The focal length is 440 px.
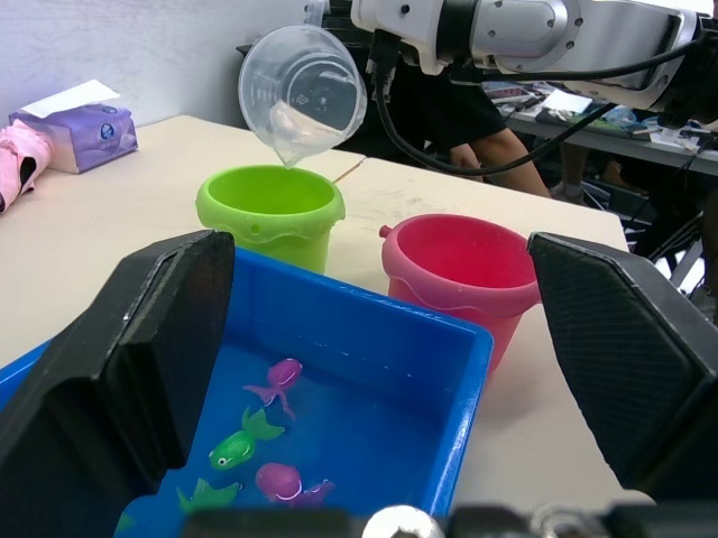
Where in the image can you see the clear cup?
(301, 92)

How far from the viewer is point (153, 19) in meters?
0.709

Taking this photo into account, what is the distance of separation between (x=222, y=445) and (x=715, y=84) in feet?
1.129

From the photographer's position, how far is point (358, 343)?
0.854 feet

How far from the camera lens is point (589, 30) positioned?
25.7cm

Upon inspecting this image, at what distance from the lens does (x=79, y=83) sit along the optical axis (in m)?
0.628

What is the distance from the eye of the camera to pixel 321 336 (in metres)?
0.269

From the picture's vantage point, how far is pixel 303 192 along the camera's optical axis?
37.2cm

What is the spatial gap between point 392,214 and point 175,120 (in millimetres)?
511

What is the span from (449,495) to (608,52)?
0.260m

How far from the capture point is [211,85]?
0.861 m

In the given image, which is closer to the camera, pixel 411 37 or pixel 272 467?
pixel 272 467

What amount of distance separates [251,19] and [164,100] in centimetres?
27.6

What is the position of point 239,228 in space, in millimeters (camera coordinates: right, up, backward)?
(-80, 27, -296)

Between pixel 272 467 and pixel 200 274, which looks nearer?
pixel 200 274

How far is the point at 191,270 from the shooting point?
0.234 ft

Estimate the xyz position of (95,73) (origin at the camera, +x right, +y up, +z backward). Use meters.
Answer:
(-0.391, 0.290, -0.647)

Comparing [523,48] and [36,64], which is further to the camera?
[36,64]
